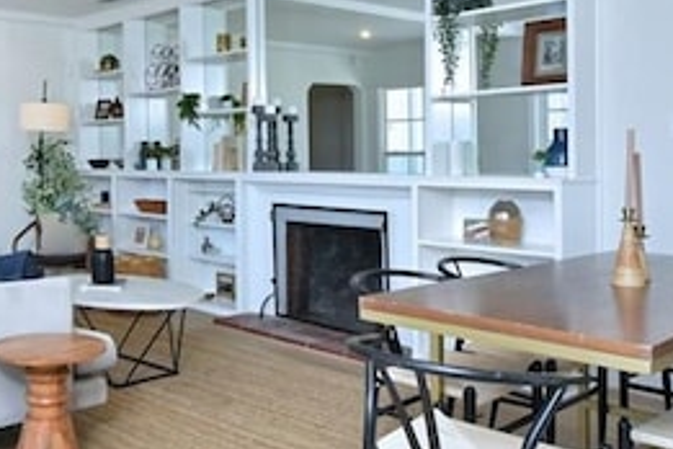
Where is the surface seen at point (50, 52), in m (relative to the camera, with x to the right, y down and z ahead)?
(-2.66, -1.60, 7.22)

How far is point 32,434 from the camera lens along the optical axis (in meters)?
2.68

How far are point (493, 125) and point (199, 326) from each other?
2.33 m

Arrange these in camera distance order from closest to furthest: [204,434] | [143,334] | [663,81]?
[204,434] < [663,81] < [143,334]

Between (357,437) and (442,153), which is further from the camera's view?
(442,153)

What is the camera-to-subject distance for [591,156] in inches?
175

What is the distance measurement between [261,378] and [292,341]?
0.76m

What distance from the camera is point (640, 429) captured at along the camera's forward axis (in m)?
2.43

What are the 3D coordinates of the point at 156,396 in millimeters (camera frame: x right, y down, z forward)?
(-894, 843, 3977)

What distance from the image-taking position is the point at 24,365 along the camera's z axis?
8.59 ft

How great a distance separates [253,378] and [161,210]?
271 centimetres

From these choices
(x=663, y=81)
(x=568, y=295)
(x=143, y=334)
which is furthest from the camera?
(x=143, y=334)

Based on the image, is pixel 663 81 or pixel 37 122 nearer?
pixel 663 81

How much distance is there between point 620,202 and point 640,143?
1.02 ft

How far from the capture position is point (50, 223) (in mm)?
7359

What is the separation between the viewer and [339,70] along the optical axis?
22.6 ft

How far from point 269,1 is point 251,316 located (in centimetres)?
230

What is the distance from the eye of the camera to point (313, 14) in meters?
6.33

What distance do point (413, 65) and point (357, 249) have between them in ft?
6.65

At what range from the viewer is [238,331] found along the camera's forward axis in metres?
5.50

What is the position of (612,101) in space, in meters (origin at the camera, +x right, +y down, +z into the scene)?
(1.33, -0.62, 4.42)

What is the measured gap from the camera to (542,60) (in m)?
4.58

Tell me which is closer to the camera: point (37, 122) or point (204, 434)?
point (204, 434)
